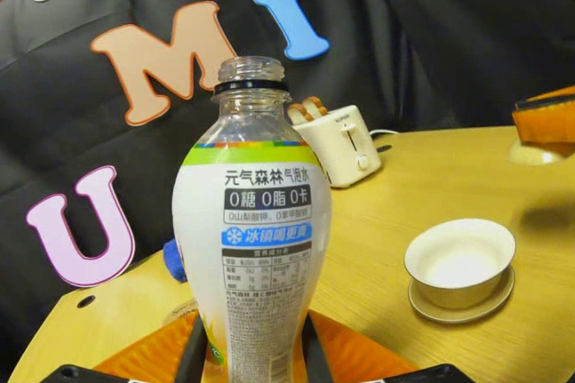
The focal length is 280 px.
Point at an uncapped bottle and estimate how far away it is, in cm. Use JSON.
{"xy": [250, 241], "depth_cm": 8.0}
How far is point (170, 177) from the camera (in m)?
0.705
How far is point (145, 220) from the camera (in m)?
0.693
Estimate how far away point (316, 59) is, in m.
0.813
